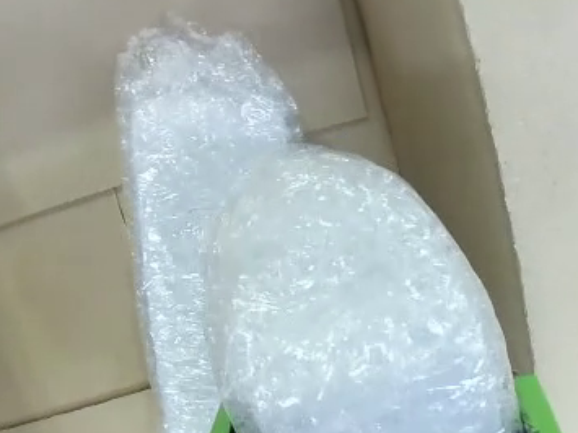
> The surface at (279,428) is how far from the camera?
11.4 centimeters.
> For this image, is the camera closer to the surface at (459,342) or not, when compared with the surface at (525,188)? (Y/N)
Y.
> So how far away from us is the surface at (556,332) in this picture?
16.8 centimeters.
